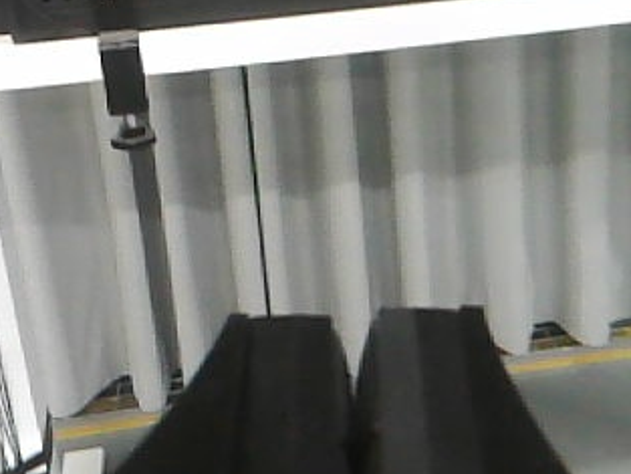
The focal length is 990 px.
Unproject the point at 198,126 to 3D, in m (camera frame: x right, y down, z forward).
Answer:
(-0.178, -0.168, 1.509)

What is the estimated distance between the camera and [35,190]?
153.9cm

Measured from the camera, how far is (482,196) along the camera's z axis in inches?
64.63

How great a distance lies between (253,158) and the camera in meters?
1.528

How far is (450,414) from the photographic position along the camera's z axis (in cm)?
9.2

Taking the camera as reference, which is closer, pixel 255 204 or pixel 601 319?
pixel 255 204

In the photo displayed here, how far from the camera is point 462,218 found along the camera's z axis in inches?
66.06

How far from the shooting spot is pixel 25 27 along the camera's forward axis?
0.747 meters

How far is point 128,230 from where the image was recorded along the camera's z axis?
1.555 m

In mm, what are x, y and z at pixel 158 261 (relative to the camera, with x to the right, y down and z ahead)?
(-248, 37, 1600)

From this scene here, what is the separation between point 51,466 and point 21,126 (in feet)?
1.728

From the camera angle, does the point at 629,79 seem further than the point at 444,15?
Yes

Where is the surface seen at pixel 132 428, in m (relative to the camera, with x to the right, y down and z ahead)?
(-0.299, 0.310, 1.694)

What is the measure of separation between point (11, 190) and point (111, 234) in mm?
168

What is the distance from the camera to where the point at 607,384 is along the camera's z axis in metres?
1.719

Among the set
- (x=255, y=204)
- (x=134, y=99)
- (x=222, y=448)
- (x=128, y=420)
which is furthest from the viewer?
(x=128, y=420)

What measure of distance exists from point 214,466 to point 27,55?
702 mm

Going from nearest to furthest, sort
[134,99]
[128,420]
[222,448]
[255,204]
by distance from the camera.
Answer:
[222,448] < [134,99] < [255,204] < [128,420]

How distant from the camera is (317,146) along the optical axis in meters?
1.552

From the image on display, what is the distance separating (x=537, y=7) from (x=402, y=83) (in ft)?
2.407

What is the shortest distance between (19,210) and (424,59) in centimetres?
65.4

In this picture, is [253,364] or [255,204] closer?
[253,364]

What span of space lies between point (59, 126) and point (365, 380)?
4.848ft
